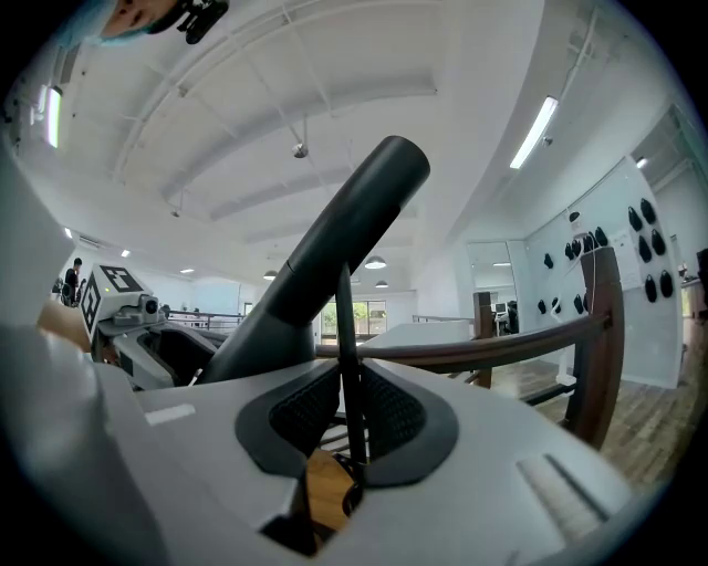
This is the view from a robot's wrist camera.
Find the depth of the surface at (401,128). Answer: Roughly 6.7 feet.
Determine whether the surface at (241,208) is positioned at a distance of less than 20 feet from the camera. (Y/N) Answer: Y.
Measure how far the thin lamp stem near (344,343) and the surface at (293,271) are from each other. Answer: Estimated: 0.2 feet.
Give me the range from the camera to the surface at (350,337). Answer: That's 0.4 feet.
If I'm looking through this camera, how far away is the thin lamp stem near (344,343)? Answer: The camera is 0.4 feet from the thin lamp stem near (344,343).
